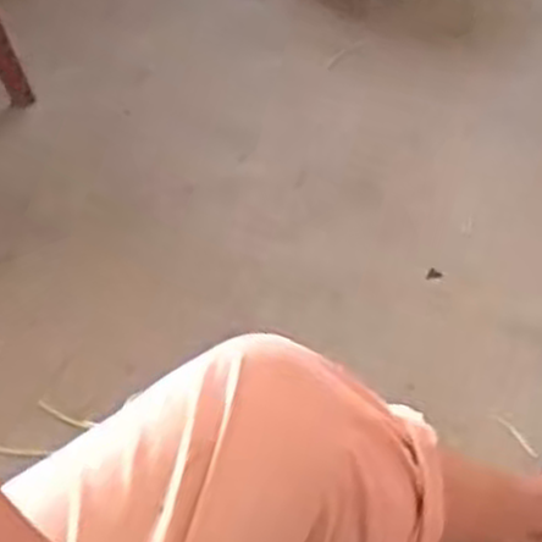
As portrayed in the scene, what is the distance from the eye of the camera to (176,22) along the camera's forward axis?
183.4 centimetres

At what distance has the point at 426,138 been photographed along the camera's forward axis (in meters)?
1.536

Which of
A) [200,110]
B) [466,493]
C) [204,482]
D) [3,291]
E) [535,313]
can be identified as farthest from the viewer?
[200,110]

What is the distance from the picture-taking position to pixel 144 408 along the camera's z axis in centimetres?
57.9

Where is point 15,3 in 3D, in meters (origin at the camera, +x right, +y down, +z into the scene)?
(-0.513, -0.539, 1.908)

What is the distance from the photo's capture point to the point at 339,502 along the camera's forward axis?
0.612 meters

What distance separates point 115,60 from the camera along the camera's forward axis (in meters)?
1.733

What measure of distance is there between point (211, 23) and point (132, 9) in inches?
6.80

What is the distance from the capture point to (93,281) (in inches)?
50.76

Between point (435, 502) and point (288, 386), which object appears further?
point (435, 502)

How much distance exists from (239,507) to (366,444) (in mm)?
104

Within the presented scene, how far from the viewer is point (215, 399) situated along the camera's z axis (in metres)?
0.578

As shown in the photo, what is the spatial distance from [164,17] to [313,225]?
0.702m

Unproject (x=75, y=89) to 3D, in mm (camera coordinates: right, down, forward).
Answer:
(-349, -325, 1705)

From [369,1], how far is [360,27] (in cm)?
6.4

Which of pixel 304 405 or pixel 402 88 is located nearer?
pixel 304 405

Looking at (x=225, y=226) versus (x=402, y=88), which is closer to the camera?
(x=225, y=226)

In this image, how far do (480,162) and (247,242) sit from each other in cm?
39.3

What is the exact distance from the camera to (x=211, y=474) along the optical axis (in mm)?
563

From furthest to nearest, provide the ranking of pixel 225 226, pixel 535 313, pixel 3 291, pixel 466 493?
pixel 225 226
pixel 3 291
pixel 535 313
pixel 466 493

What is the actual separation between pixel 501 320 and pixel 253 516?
2.160ft

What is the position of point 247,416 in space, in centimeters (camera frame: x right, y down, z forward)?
(-1.4, 8.6, 58.2)

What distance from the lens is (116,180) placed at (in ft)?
5.015
